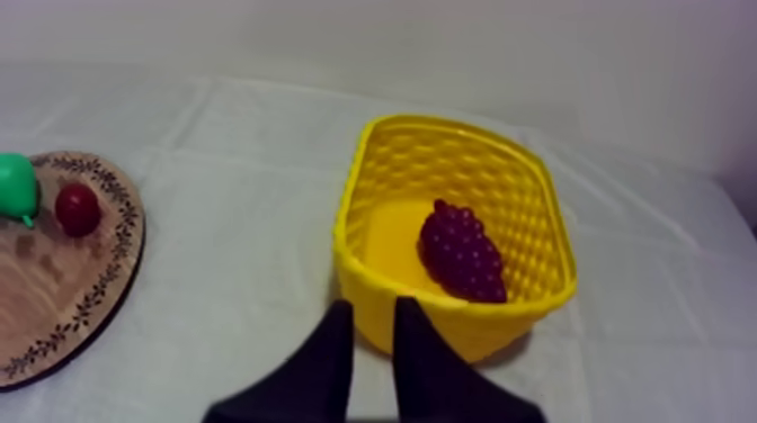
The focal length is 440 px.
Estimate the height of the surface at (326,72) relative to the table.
around 2.3 centimetres
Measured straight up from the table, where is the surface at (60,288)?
around 0.0 centimetres
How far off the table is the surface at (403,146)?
around 7.2 centimetres
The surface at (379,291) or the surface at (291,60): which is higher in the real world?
the surface at (379,291)
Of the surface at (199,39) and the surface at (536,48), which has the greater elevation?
the surface at (536,48)
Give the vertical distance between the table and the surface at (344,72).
around 2.7 centimetres
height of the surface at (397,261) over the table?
around 0.0 centimetres
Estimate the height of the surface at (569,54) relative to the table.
around 12.7 centimetres
